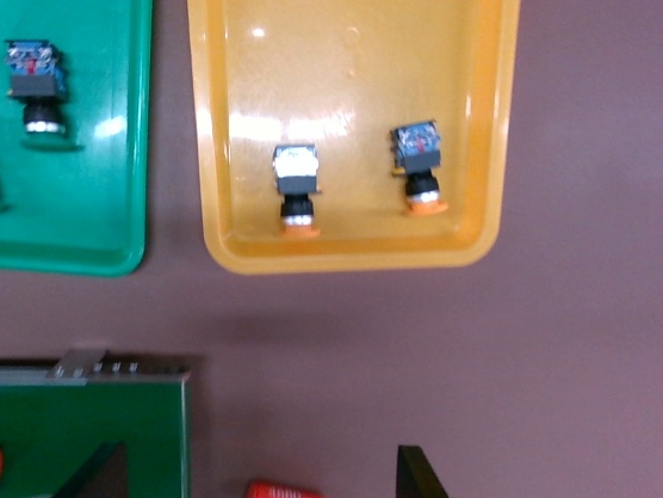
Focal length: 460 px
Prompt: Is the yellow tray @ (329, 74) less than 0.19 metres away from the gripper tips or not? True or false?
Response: False.

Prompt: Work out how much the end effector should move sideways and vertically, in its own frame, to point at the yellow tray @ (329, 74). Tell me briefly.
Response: Move 0.042 metres right and 0.216 metres up.

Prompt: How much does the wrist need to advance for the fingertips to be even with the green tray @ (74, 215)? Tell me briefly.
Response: 0.256 metres ahead.

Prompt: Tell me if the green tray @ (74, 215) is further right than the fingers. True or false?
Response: False.

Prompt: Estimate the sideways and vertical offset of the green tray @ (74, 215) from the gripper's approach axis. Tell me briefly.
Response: It's 0.183 metres left and 0.095 metres up.

